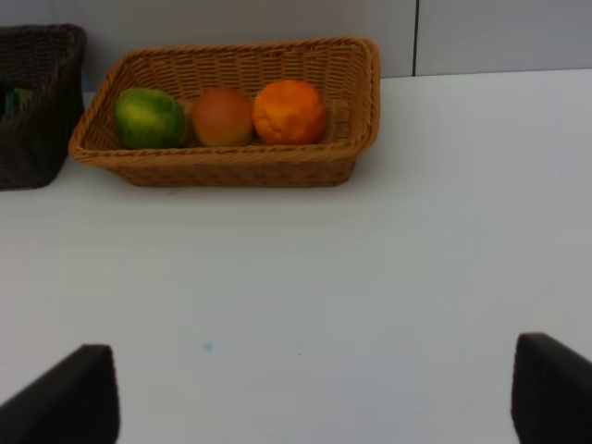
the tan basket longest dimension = 29.6 centimeters
